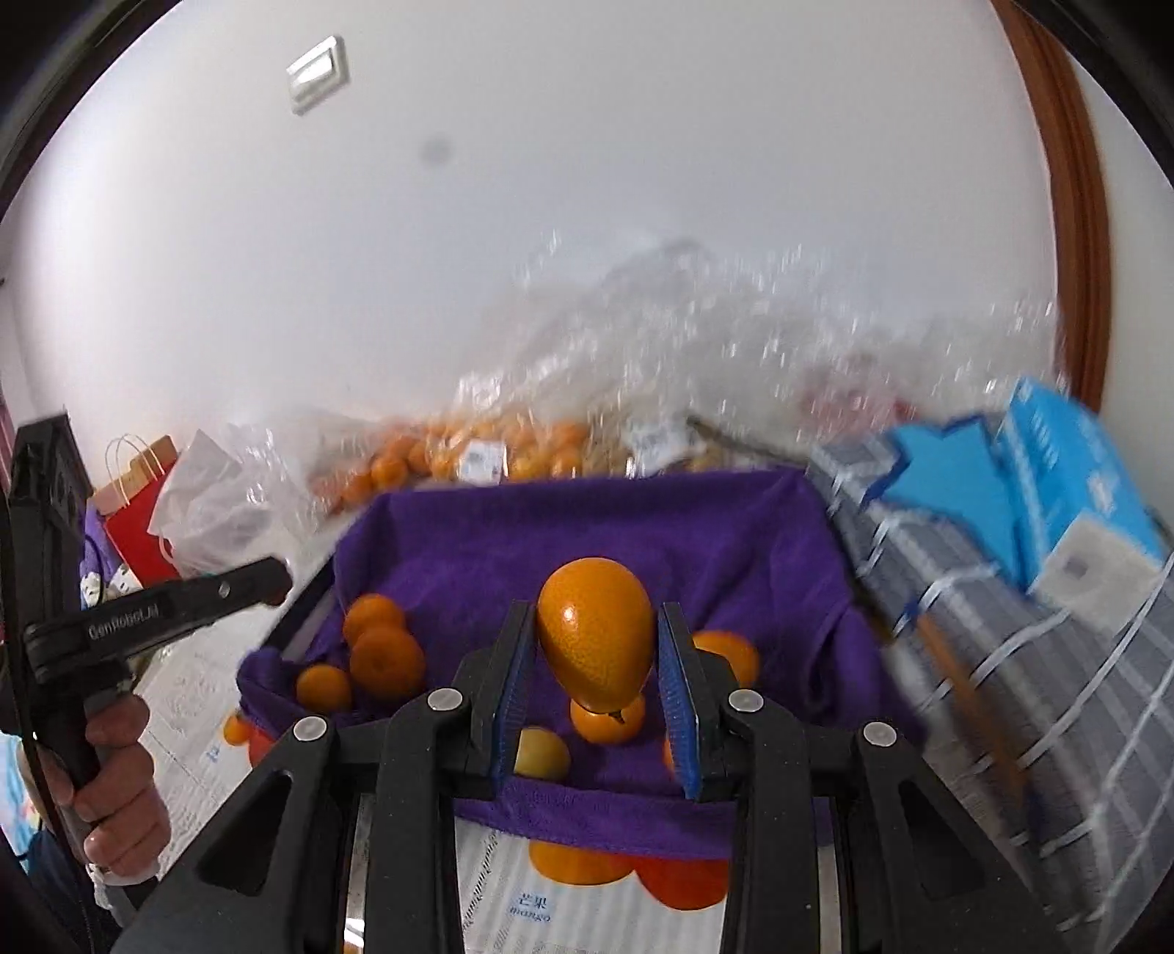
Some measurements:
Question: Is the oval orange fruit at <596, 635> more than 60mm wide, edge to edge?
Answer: nope

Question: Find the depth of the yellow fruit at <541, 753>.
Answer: 15.8cm, roughly.

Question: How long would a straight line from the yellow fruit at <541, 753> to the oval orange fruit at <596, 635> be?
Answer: Looks like 8.9cm.

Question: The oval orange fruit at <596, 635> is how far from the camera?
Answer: Roughly 10.5cm from the viewpoint.

